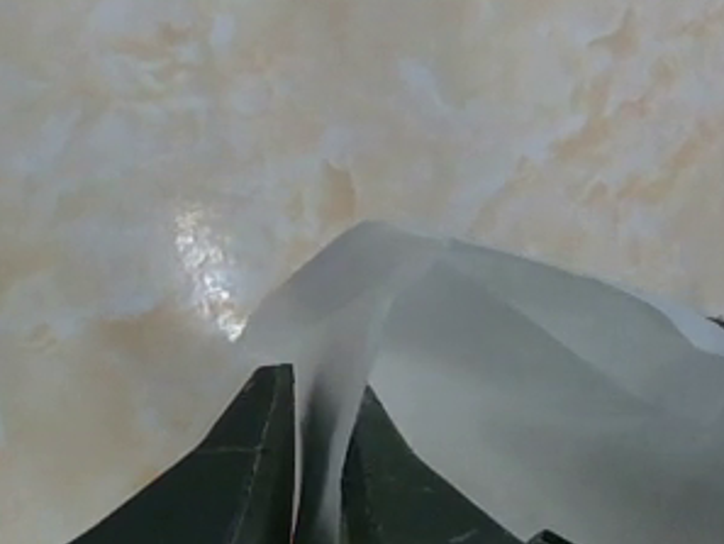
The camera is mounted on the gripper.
[request] How far away does the white paper coffee filter seen at x=557, y=423 sit from the point where this was shot, in mm?
[reply] Its depth is about 192 mm.
[request] Roughly how far is the surface at x=218, y=67 from the white paper coffee filter seen at x=557, y=423 in the actual scene, in mm?
[reply] Around 169 mm.
[request] camera to the surface at x=664, y=469 distance pls
Use mm.
[reply] About 186 mm.
[request] Distance of the surface at x=688, y=137 from the lens, in mm?
[reply] 397 mm from the camera.
[request] In this picture, how far from the camera is the surface at x=93, y=162, in mm?
[reply] The surface at x=93, y=162 sits about 285 mm away.
[request] What's the range from the camera to the surface at x=218, y=67, in mm?
[reply] It's roughly 303 mm from the lens.
[request] Find out if the surface at x=40, y=276 is farther than 670 mm from the camera
Return a boolean.
[reply] false
[request] i need the depth for the surface at x=313, y=247
Use mm.
[reply] Maybe 318 mm.
